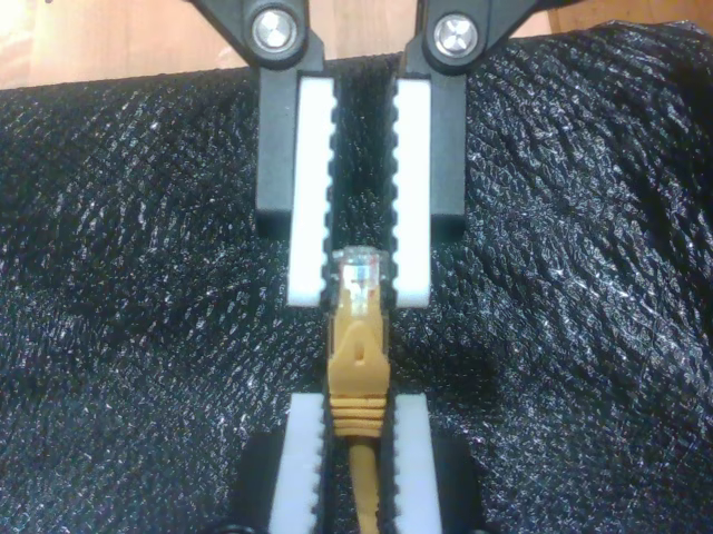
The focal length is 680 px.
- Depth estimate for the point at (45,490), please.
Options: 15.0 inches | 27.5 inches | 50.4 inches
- 15.0 inches
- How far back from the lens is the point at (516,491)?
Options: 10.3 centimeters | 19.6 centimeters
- 19.6 centimeters
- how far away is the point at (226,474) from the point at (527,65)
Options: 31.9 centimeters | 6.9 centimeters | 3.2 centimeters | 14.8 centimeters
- 31.9 centimeters
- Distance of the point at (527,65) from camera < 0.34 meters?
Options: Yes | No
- No
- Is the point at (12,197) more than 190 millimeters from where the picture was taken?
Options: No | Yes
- Yes
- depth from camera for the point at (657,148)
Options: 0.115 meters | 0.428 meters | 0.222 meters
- 0.428 meters
